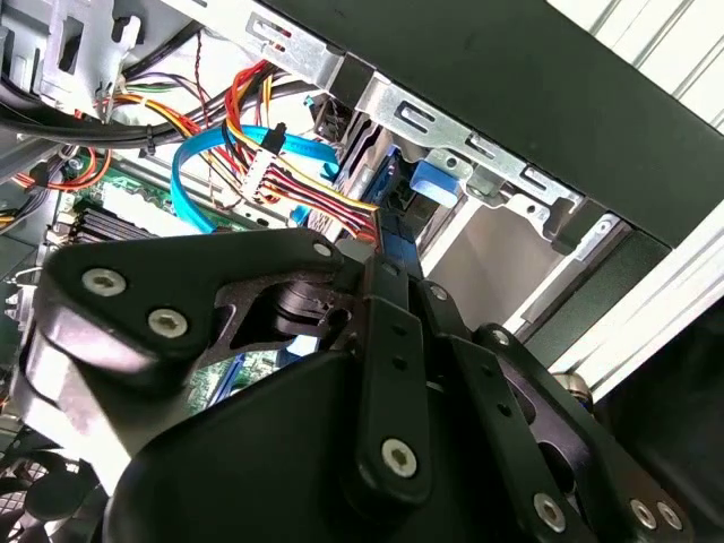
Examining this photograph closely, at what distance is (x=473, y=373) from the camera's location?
9.3 centimetres

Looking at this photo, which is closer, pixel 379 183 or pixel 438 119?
pixel 438 119

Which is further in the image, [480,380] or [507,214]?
[507,214]

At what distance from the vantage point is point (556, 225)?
16.2 cm

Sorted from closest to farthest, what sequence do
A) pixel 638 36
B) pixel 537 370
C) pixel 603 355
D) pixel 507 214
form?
1. pixel 537 370
2. pixel 507 214
3. pixel 638 36
4. pixel 603 355

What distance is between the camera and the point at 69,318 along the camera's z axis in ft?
0.210

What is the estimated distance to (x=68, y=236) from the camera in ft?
0.998

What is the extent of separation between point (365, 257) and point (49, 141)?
22.5cm

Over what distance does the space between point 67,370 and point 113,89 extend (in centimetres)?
21.1

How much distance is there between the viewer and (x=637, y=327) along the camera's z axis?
41.0 cm

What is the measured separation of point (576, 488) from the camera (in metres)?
0.093

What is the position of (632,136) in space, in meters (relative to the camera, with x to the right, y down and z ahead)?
(0.083, -0.041, 0.135)

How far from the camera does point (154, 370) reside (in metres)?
0.066

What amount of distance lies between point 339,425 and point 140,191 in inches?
11.06

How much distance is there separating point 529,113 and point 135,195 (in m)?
0.264

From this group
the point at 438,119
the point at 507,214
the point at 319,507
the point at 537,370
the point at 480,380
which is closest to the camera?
the point at 319,507

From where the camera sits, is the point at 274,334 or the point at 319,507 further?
the point at 274,334

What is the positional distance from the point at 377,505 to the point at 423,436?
1.4 cm

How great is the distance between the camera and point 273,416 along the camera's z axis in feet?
0.231

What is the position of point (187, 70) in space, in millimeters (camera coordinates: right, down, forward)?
(-107, -123, 274)

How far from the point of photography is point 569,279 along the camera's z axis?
170mm

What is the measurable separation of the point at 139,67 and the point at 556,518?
0.306m

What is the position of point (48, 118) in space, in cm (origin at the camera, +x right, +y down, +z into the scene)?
(-14.2, -6.9, 20.2)
